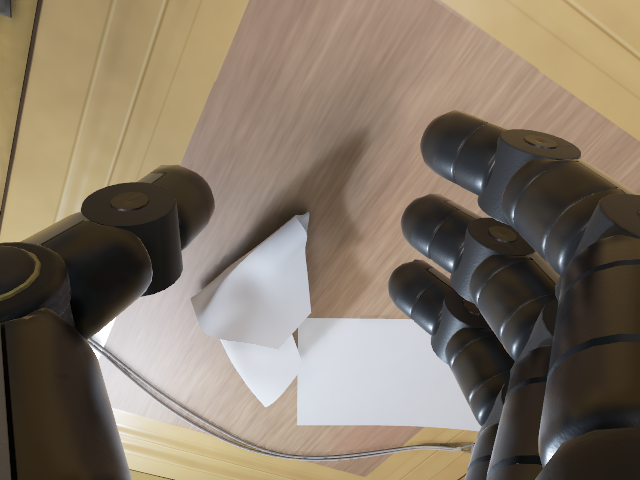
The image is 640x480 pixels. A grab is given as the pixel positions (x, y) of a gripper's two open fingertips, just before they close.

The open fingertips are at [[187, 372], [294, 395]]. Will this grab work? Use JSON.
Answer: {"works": false, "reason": "slips"}

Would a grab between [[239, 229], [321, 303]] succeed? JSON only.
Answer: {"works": true}

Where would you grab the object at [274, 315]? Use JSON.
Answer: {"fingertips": [[213, 263], [320, 332]]}

